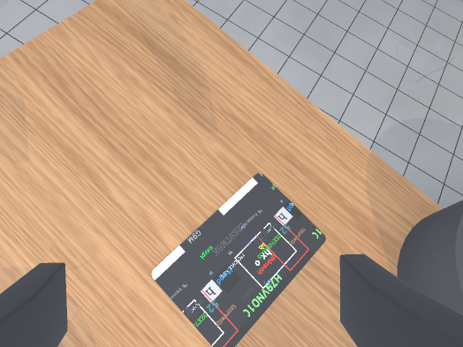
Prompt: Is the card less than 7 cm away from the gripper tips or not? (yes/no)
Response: no

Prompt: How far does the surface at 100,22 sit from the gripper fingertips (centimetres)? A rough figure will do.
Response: 20

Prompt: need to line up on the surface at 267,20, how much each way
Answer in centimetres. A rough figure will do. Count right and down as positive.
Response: [5, -13]

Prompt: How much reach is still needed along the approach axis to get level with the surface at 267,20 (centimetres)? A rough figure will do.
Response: 18

